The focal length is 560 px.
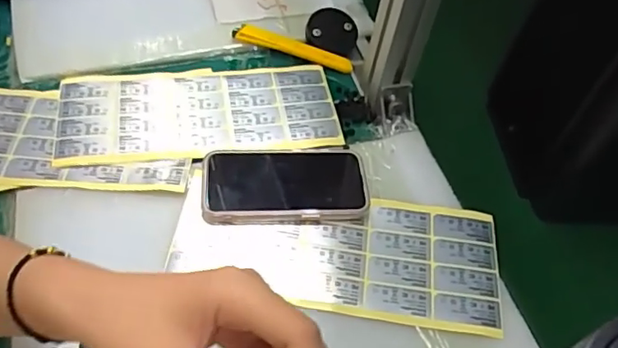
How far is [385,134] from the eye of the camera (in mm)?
585

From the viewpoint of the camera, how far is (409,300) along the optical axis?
0.46 meters

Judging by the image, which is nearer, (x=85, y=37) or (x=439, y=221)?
(x=439, y=221)

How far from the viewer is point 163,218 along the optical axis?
488 mm

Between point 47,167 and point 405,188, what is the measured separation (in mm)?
335

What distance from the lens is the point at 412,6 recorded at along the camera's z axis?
1.744 feet

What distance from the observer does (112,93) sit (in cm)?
57.1

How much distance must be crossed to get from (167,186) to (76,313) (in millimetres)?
250

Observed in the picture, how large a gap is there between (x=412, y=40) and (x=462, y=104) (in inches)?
5.62

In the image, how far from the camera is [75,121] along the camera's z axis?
1.786ft

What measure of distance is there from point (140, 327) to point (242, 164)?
0.29m

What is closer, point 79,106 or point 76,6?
point 79,106

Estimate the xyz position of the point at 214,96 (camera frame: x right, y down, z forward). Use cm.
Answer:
(-10.0, -8.1, 58.4)

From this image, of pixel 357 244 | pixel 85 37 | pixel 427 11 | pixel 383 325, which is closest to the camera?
pixel 383 325

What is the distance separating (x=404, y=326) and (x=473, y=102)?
314mm

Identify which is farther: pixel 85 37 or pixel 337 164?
pixel 85 37

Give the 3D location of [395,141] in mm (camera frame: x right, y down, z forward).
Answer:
(87, -32, 567)

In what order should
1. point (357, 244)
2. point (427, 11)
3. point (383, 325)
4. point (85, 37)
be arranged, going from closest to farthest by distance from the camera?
point (383, 325)
point (357, 244)
point (427, 11)
point (85, 37)

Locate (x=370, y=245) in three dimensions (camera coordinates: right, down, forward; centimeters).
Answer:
(5.4, 6.3, 49.0)

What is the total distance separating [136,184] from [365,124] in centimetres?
24.1

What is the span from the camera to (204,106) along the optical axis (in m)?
0.58

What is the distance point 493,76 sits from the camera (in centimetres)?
63.2

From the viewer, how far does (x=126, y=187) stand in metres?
0.50
